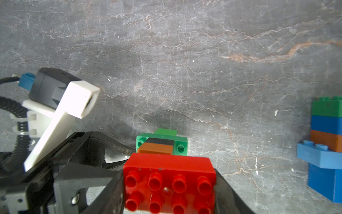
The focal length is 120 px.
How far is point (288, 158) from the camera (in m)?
0.18
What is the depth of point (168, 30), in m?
0.20
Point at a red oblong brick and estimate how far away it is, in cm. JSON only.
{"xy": [169, 164], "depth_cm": 8.5}
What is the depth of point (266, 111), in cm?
18.2
